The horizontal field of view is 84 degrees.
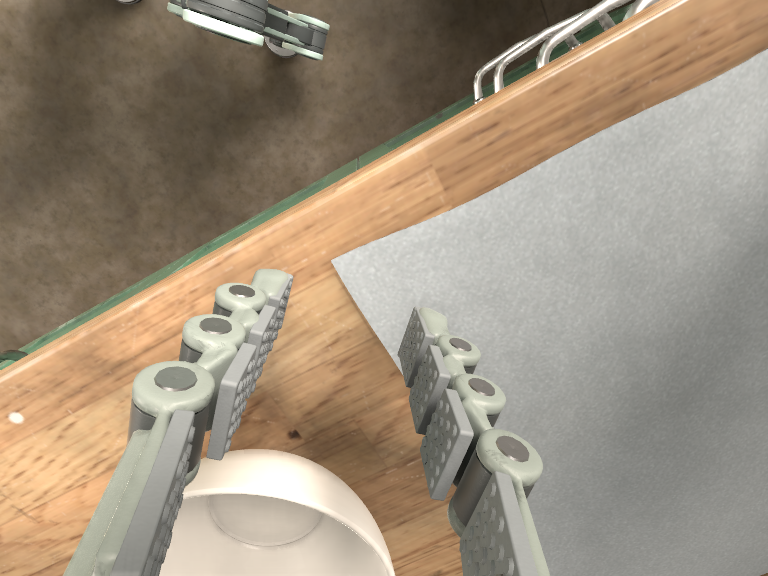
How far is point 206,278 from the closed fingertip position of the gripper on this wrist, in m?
0.105

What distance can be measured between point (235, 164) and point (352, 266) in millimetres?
960

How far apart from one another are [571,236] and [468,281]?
2.22 inches

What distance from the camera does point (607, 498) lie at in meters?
0.286

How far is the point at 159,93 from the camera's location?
0.993m

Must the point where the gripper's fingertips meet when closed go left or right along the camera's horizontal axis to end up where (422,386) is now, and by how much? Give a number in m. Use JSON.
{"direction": "right", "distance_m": 0.025}

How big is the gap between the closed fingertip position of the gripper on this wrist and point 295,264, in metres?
0.080

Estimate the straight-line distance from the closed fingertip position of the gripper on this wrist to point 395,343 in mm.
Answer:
88

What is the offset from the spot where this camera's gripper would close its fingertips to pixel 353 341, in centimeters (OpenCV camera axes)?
(-0.4, 1.1, 8.5)

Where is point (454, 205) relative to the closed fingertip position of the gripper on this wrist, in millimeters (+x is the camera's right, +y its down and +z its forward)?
(47, -58, 61)

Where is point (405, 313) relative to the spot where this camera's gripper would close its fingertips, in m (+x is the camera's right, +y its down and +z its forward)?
(0.024, -0.004, 0.080)

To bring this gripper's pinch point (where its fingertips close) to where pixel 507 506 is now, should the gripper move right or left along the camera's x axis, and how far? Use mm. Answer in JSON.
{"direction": "right", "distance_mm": 37}

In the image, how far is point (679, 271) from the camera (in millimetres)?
228

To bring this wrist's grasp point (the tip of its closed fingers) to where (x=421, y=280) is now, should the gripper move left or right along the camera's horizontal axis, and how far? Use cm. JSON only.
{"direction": "right", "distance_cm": 3.2}

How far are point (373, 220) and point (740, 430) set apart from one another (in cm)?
26.9

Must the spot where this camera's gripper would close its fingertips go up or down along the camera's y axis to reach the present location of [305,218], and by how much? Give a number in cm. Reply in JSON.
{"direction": "up", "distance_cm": 5.1}

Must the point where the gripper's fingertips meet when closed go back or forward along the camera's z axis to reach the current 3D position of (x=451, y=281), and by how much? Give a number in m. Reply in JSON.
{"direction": "forward", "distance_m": 0.075}

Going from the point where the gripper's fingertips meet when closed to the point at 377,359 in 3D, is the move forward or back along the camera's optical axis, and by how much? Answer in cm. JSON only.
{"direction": "forward", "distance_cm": 9.0}

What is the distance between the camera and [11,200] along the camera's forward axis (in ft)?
3.475

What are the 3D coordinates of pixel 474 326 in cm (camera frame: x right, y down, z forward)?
(4.9, 2.1, 23.3)
